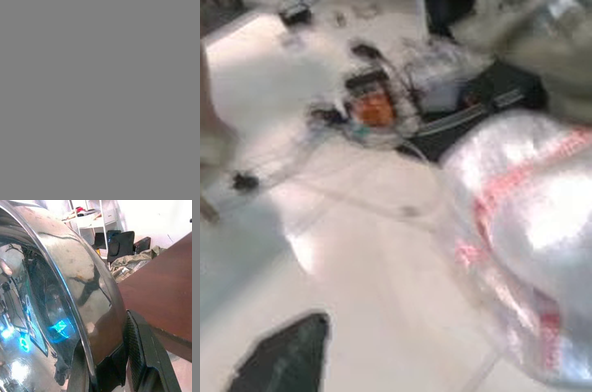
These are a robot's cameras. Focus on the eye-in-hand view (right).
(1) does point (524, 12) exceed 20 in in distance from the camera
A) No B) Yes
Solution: B
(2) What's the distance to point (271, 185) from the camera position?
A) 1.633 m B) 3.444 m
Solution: A
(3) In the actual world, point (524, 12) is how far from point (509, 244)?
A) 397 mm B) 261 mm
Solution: A
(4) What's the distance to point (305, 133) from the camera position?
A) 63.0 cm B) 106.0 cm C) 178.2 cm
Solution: C
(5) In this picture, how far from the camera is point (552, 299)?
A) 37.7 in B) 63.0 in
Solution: A
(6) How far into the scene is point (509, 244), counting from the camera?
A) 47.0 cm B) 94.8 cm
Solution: B
